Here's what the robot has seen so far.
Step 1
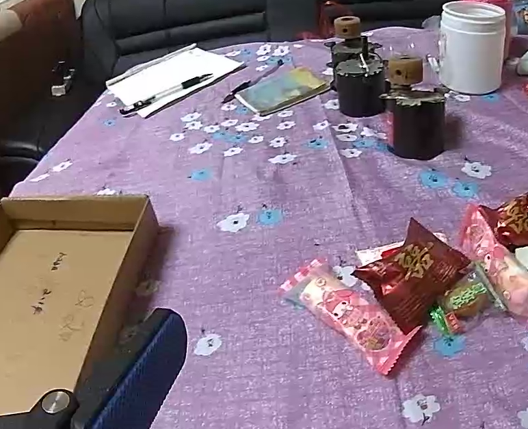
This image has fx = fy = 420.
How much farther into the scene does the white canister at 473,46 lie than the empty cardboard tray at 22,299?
Roughly 3.7 inches.
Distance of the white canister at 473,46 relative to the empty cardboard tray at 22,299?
Roughly 21.6 inches.
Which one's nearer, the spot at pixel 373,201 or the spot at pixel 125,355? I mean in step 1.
The spot at pixel 125,355.
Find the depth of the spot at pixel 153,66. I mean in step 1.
Roughly 27.7 inches.
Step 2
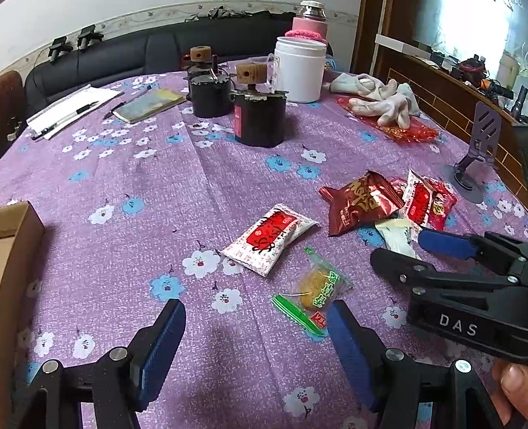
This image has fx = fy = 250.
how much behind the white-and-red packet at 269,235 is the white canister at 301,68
Roughly 6.7 inches.
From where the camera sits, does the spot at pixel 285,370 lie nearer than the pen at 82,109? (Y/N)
Y.
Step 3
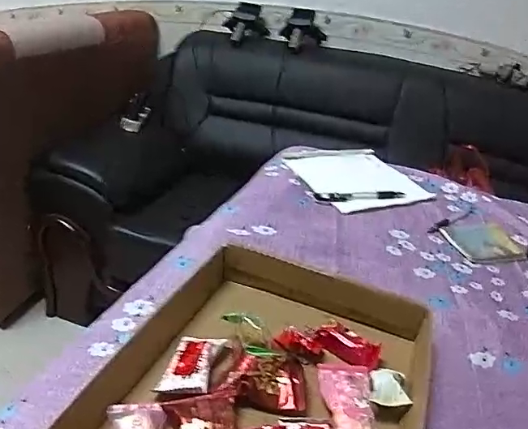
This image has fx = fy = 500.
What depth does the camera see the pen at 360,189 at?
Roughly 28.8 inches.
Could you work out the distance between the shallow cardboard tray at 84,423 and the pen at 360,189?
Roughly 21.4 inches.
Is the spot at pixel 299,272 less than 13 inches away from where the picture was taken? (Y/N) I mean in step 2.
Y.
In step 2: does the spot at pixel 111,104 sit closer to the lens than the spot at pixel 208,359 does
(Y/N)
N.
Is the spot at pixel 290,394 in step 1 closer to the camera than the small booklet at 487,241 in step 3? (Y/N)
Y.
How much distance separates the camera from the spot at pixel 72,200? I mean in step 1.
Roughly 14.8 inches.
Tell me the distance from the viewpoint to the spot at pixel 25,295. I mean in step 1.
Roughly 13.2 inches.
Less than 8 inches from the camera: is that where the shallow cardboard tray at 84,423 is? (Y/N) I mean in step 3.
N.
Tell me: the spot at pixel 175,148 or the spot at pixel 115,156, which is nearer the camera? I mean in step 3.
The spot at pixel 115,156.
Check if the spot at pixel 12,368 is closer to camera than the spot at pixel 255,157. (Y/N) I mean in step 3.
Y.
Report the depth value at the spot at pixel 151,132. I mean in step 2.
Roughly 12.0 inches.
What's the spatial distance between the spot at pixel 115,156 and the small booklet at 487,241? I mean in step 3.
Roughly 43.6 inches.
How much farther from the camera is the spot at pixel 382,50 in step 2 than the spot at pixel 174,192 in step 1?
25.6 inches.
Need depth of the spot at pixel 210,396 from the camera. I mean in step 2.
Roughly 4.4 inches.
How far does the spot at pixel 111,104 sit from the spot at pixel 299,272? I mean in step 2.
Roughly 18.3 inches.
